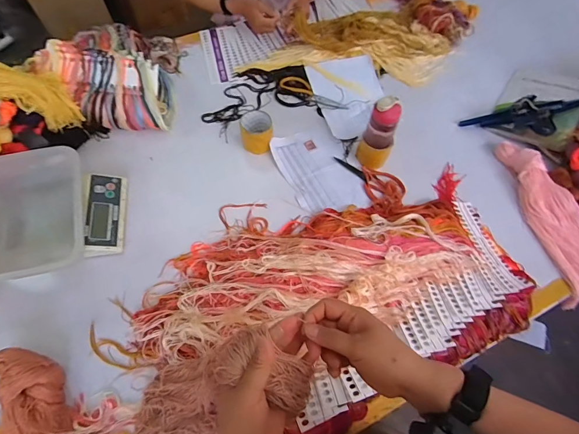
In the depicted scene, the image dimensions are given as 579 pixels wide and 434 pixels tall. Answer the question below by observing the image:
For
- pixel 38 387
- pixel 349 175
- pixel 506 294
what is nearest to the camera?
pixel 38 387

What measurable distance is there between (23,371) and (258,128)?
716mm

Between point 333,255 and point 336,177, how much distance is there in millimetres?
265

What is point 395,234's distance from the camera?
794 mm

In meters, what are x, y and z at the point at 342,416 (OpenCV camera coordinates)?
(0.097, 0.367, 0.612)

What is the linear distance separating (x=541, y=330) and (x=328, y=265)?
1.275m

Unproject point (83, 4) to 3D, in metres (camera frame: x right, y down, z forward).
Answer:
(-1.053, -1.083, 1.914)

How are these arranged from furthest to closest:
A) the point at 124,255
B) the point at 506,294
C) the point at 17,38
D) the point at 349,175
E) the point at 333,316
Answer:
the point at 17,38, the point at 349,175, the point at 124,255, the point at 506,294, the point at 333,316

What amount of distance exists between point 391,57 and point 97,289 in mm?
1071

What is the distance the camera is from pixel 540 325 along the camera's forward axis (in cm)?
142.5

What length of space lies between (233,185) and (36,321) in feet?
1.715

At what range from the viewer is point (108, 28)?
3.470ft

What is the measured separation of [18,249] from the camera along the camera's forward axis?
735mm

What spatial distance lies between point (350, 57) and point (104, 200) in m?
0.823

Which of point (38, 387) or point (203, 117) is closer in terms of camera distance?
point (38, 387)

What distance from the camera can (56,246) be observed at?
0.768 meters

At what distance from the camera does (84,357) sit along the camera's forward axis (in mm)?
692

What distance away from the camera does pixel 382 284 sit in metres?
0.719

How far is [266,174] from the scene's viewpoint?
36.52 inches

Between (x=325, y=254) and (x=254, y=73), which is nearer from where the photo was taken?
(x=325, y=254)

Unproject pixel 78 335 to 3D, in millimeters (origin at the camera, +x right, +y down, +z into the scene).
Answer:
(-428, 243, 710)

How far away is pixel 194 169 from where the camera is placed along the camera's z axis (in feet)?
3.079

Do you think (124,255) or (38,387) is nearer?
(38,387)
